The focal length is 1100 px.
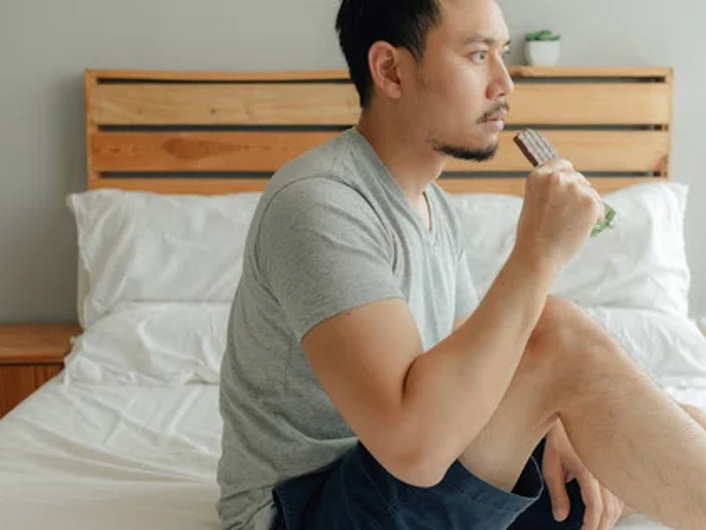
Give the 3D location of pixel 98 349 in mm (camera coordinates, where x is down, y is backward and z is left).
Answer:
(196, -2571, 591)

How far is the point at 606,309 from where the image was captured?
2.64m

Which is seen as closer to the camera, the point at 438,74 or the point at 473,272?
the point at 438,74

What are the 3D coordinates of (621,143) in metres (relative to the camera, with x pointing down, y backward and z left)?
(-0.33, -3.03, -0.74)

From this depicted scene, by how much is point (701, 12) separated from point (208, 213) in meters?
1.48

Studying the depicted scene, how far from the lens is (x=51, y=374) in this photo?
281cm

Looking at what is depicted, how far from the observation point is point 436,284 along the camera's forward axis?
1.58 metres

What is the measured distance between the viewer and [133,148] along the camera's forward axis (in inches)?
120

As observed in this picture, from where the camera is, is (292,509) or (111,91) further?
(111,91)

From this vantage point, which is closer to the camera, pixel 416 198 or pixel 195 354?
pixel 416 198

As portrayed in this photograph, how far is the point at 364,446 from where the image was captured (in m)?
1.36

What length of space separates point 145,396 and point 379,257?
1197mm

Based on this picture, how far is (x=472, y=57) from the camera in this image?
1491 millimetres

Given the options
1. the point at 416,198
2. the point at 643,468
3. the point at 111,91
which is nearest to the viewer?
the point at 643,468

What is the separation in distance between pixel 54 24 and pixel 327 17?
0.77m

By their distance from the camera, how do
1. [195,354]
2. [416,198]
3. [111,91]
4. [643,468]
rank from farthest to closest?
1. [111,91]
2. [195,354]
3. [416,198]
4. [643,468]

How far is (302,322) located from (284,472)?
0.26 meters

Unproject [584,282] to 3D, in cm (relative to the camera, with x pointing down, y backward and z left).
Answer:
(4, -270, -57)

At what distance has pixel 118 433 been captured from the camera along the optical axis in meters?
2.14

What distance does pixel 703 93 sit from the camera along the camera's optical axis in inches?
121

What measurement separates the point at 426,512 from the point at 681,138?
2.04 meters

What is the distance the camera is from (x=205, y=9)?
3.09m

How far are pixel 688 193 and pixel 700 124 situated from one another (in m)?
0.20
